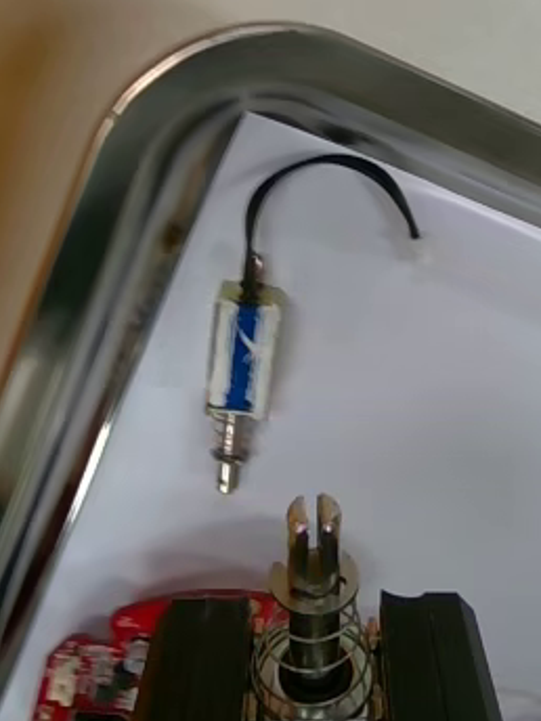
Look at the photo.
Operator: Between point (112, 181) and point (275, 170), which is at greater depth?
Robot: point (275, 170)
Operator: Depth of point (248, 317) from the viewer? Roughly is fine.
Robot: 192 millimeters
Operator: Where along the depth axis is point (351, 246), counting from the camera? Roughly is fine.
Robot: 201 millimeters
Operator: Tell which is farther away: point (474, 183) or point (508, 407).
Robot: point (508, 407)
